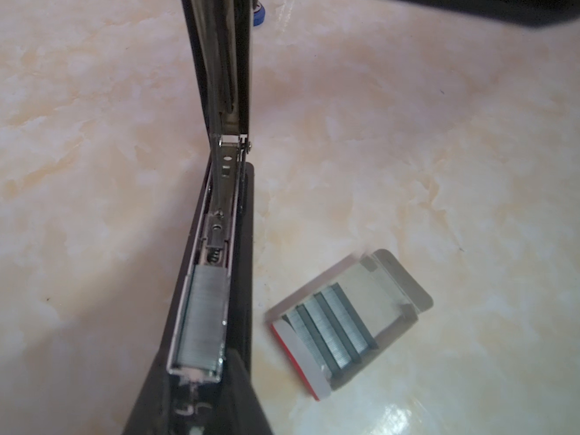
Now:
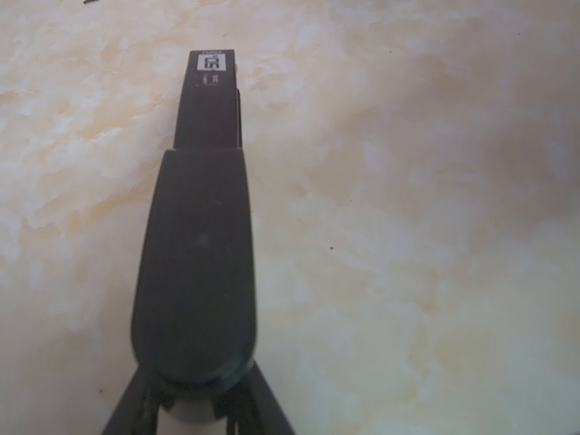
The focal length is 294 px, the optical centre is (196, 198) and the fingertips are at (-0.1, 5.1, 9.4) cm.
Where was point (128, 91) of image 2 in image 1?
[48, 89]
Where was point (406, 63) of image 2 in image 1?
[253, 71]
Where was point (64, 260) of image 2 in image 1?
[5, 217]
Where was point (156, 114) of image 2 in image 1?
[75, 106]
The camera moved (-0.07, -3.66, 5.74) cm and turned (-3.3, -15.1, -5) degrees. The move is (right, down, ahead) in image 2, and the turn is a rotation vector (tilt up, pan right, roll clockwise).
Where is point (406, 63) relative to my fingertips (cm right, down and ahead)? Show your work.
Match in image 1: (253, 71)
Lens distortion: small, but non-square pixels can throw off triangulation
Depth by eye ≈ 17.6 cm
Right of the camera ≈ 12.7 cm
Down from the camera ≈ -7.6 cm
Offset = (right, down, depth) - fingertips = (12.7, -7.6, 17.6) - (-0.1, 5.1, 9.4) = (12.8, -12.7, 8.2) cm
Between the fingers? no
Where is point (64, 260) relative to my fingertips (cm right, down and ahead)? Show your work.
Match in image 1: (5, 217)
Lens distortion: small
Without the rotation = (5, 217) rotated by (3.3, 15.1, 5) degrees = (101, 187)
Shift in y = 187 - 260 = -73 px
Pixels from centre = 187 - 198 = -11 px
Depth = (focal length · move down - pixels from centre · move ahead) / shift = (294 · (-3.66) - (-11) · 5.74) / (-73) = (-1076.04 - (-63.14)) / (-73) = -1012.9 / (-73) = 13.9 cm
Right of the camera ≈ -6.3 cm
Down from the camera ≈ 2.8 cm
Offset = (right, down, depth) - fingertips = (-6.3, 2.8, 13.9) - (-0.1, 5.1, 9.4) = (-6.2, -2.3, 4.5) cm
Between the fingers? no
